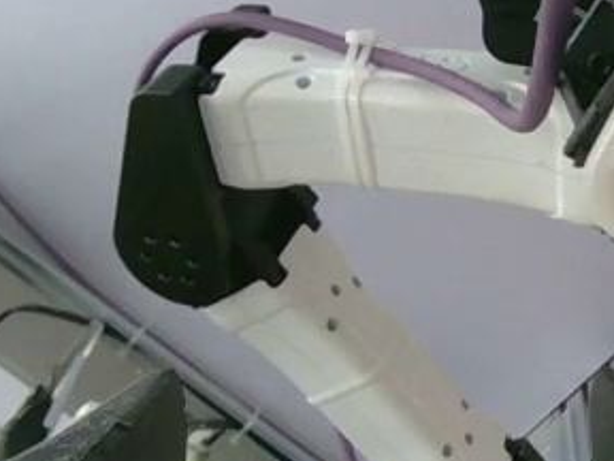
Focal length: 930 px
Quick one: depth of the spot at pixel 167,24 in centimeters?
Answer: 81.1
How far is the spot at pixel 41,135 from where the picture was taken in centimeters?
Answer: 88.1
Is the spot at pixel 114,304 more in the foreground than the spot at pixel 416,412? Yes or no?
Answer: No.
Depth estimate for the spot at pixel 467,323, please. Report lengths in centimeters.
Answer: 85.4
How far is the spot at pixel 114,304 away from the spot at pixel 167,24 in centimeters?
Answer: 28.1
